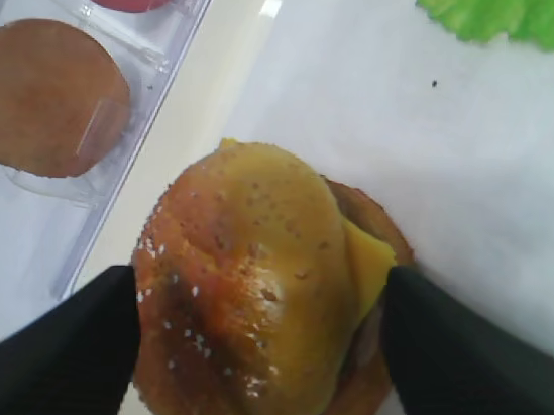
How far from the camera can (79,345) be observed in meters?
0.087

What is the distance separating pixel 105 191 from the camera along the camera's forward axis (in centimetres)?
33.5

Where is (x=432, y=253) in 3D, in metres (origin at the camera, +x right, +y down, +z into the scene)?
(0.052, 0.015, 0.167)

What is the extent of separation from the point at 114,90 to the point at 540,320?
0.854 ft

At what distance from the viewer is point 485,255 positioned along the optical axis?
155 millimetres

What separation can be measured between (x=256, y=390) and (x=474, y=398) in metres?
0.057

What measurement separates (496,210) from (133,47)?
0.272 m

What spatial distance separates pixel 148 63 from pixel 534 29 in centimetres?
23.5

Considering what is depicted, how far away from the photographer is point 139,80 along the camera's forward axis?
0.321 meters

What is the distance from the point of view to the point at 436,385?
0.306 ft

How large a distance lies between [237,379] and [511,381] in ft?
0.222

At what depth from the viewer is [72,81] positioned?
28.9 centimetres

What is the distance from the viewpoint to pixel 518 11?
16.1 cm

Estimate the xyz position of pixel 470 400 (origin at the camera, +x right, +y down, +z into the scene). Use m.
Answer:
(0.030, 0.030, 0.079)

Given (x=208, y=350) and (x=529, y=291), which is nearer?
(x=208, y=350)

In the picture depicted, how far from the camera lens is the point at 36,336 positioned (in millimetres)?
83

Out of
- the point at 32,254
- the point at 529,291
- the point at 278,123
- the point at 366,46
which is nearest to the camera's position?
the point at 529,291

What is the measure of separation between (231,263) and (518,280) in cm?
8.5

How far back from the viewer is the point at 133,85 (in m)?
0.324

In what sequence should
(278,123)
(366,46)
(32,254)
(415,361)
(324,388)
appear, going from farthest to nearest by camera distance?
(32,254) > (278,123) > (366,46) > (324,388) > (415,361)

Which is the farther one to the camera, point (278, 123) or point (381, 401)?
point (278, 123)

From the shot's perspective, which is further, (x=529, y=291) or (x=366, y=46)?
(x=366, y=46)

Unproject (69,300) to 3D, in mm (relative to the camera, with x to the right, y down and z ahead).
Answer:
(-41, 18, 97)
